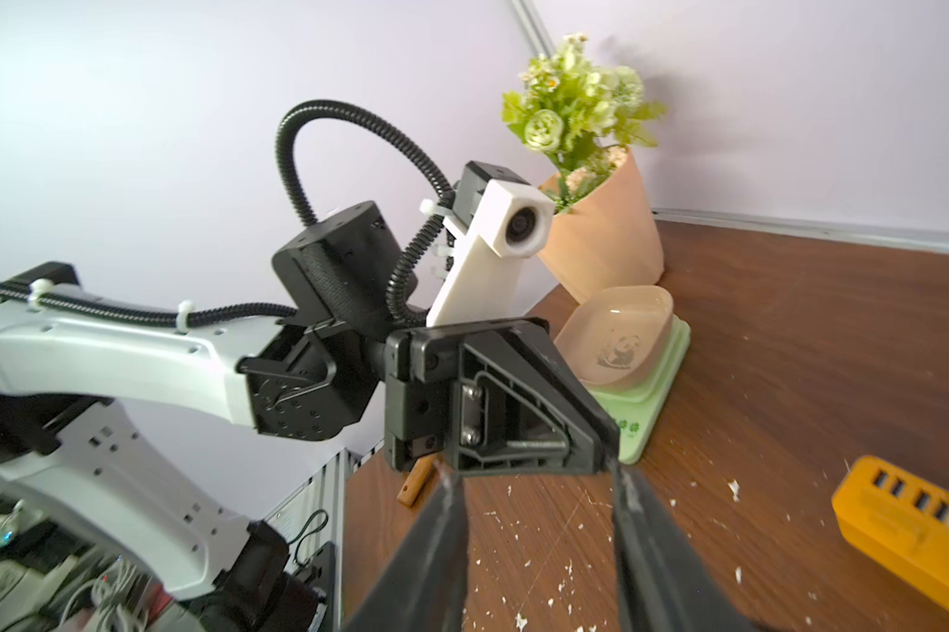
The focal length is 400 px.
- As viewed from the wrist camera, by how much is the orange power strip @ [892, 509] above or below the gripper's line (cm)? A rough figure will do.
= 15 down
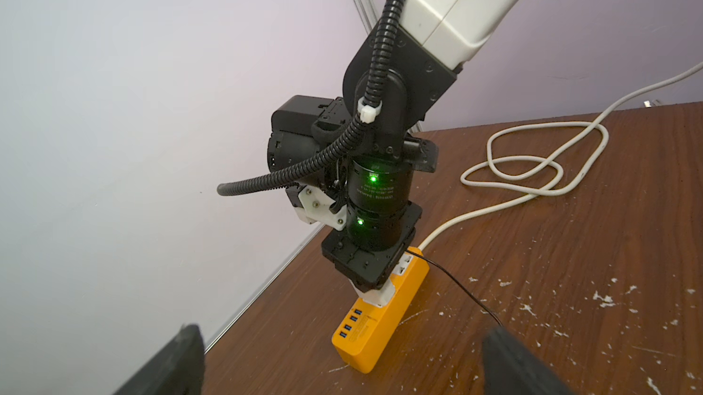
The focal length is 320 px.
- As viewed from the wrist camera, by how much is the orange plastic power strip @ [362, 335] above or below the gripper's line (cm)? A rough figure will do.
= 25 down
